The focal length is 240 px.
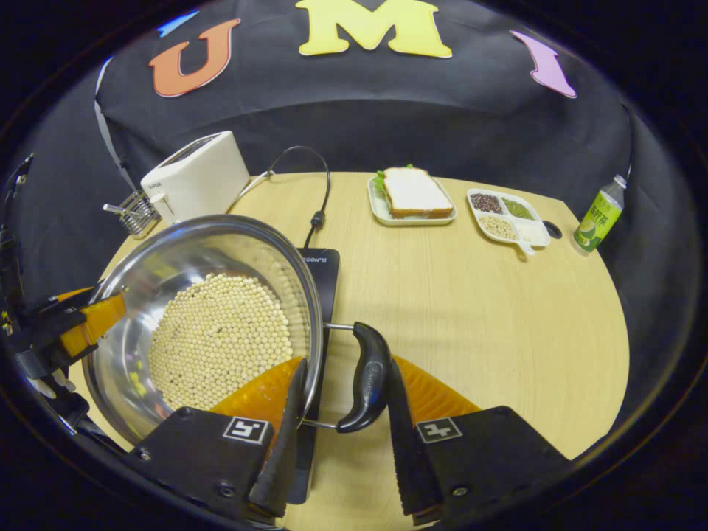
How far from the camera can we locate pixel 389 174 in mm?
428

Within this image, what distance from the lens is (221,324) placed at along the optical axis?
8.15 inches

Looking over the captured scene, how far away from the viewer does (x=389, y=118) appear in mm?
479

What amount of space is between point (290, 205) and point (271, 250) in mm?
282

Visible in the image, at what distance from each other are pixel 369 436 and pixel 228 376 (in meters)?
0.157

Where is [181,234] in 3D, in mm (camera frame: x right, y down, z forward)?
(-182, -40, 203)

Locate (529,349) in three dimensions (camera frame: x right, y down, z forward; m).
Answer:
(0.235, 0.123, 0.231)

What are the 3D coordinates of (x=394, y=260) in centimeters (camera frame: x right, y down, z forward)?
(5.9, -0.8, 34.3)

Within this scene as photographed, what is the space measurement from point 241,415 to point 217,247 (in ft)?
0.661

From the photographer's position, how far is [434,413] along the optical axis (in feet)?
0.244

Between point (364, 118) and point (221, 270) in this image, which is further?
point (364, 118)

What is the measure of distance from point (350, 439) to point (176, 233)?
308mm

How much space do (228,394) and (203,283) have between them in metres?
0.147

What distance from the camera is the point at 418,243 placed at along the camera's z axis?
36.3 cm

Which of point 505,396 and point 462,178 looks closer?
point 505,396

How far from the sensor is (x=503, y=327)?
259 mm

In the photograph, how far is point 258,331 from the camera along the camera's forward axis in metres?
0.203

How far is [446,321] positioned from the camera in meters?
0.274

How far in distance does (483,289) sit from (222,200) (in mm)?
491

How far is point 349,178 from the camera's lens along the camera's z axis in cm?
50.0

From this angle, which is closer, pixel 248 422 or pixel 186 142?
pixel 248 422

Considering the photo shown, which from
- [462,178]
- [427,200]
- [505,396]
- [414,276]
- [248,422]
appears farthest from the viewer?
[462,178]

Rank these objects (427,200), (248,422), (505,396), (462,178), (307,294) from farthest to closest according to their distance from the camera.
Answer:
(462,178) > (427,200) > (505,396) > (307,294) > (248,422)
